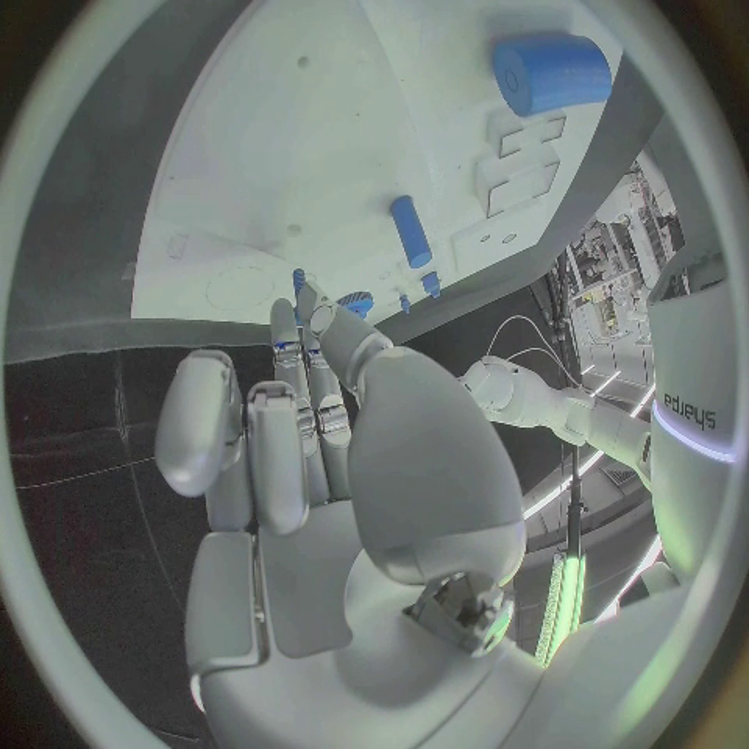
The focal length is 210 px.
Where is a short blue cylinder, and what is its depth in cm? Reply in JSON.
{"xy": [414, 242], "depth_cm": 12.1}
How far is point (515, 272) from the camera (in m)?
0.410
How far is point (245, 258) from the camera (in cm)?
13.6
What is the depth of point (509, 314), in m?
0.646
